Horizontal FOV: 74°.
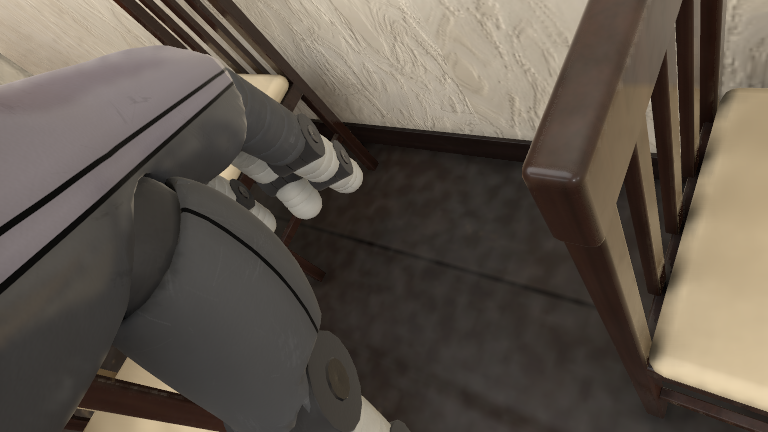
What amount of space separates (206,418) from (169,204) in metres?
0.667

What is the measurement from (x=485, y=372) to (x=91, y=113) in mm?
1107

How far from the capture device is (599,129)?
256mm

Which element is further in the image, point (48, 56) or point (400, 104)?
point (48, 56)

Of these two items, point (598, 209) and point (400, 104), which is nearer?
point (598, 209)

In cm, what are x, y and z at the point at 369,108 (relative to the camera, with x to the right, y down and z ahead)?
(-4.0, -29.6, 139.6)

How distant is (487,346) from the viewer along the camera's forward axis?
111.2 cm

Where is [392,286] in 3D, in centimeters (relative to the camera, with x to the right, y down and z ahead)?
(2.2, 18.1, 130.1)

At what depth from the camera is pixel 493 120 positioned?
1185mm

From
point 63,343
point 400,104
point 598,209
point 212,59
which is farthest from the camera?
point 400,104

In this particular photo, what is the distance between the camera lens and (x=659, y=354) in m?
0.557

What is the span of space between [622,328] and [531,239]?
0.714 metres

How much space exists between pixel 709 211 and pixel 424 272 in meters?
0.749

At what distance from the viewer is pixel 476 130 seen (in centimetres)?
126.0

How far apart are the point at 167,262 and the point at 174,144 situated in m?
0.022

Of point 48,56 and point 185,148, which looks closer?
point 185,148

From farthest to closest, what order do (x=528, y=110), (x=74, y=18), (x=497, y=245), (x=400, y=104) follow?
(x=74, y=18), (x=400, y=104), (x=497, y=245), (x=528, y=110)

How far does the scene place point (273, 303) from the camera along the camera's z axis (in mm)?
82

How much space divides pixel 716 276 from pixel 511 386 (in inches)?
22.63

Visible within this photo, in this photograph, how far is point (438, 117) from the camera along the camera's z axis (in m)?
1.281

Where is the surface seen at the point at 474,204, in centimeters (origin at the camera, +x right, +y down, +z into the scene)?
(23.1, -2.9, 129.6)

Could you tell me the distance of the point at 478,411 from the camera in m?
1.058

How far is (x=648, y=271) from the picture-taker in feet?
1.854
